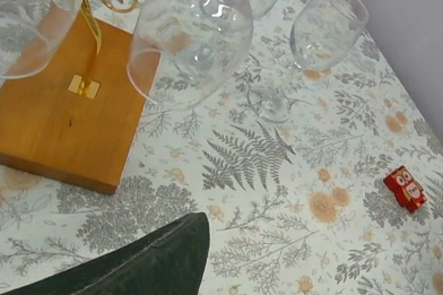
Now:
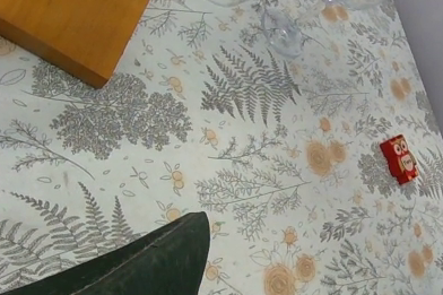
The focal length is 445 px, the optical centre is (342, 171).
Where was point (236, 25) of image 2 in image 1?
[224, 108]
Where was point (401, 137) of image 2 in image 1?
[403, 168]
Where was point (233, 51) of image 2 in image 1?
[225, 132]
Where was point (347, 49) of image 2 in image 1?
[335, 100]
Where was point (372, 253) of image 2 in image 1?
[392, 284]
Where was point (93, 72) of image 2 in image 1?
[103, 183]
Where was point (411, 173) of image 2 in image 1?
[419, 199]
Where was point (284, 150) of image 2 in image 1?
[287, 208]
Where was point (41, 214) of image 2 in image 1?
out of view
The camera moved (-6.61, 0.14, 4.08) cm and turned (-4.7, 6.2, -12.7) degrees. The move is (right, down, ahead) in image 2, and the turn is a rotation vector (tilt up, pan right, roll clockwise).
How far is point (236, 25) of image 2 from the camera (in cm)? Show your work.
In image 1: (224, 108)
Lens distortion: small
With the camera's turn undone = (224, 108) rotated by (4.7, -6.2, 12.7) degrees = (191, 36)
Parallax in x = 191 − 236 = -45 px
Pixels from centre = 191 − 342 = -151 px
Depth = (focal length × move right − pixels from centre × move ahead) / parallax = (445 × (-6.61) − (-151) × 4.08) / (-45) = (-2941.45 − (-616.08)) / (-45) = -2325.37 / (-45) = 51.7 cm
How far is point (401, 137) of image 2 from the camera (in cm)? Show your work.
In image 1: (403, 168)
Lens distortion: small
With the camera's turn undone = (403, 168) rotated by (4.7, -6.2, 12.7) degrees = (358, 140)
Parallax in x = 358 − 401 = -43 px
Pixels from centre = 358 − 342 = 16 px
Depth = (focal length × move right − pixels from centre × move ahead) / parallax = (445 × (-6.61) − 16 × 4.08) / (-43) = (-2941.45 − 65.28) / (-43) = -3006.73 / (-43) = 69.9 cm
